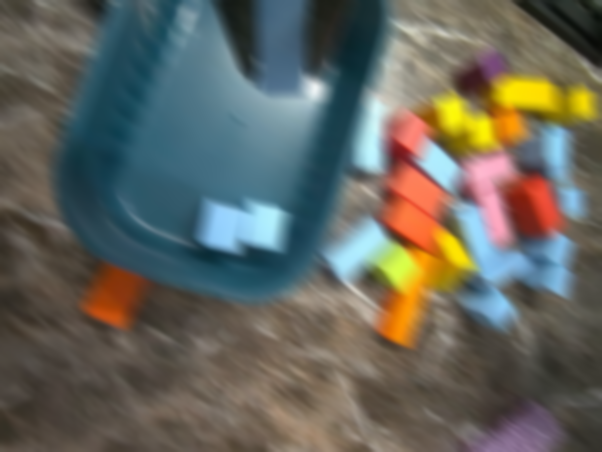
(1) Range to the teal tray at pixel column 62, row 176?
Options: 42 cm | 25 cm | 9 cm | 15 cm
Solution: 15 cm
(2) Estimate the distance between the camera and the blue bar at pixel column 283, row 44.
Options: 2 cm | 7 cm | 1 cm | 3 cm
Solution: 7 cm
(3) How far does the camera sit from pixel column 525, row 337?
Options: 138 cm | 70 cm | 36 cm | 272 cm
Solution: 36 cm
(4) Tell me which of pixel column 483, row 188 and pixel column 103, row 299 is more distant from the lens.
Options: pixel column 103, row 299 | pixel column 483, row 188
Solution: pixel column 483, row 188
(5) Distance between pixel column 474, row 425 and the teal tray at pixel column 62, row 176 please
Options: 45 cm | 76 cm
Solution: 45 cm
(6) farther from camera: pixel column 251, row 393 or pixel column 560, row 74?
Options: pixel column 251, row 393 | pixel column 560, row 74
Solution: pixel column 560, row 74
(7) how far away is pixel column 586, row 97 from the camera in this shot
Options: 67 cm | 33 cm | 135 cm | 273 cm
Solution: 33 cm
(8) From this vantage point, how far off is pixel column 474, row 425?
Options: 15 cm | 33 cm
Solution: 33 cm
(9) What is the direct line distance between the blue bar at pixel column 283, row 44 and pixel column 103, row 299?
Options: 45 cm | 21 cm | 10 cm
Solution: 21 cm
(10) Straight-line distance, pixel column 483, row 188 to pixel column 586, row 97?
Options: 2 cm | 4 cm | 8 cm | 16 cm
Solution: 16 cm
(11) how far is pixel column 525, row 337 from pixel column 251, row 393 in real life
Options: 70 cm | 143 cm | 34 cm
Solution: 34 cm
